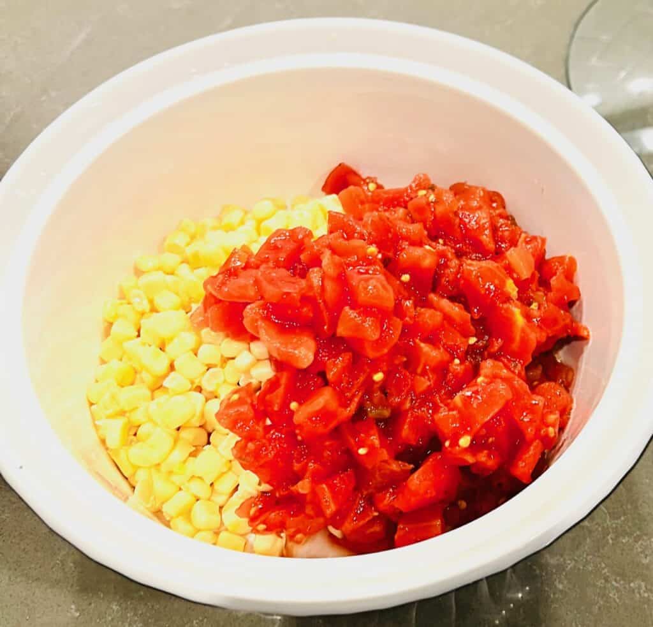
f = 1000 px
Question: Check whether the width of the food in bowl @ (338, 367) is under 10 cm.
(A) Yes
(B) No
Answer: B

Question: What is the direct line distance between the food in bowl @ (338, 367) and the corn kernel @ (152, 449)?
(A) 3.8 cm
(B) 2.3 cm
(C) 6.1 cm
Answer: C

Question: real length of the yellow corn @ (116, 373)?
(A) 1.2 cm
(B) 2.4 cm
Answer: A

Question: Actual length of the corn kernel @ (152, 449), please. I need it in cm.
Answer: 1.4 cm

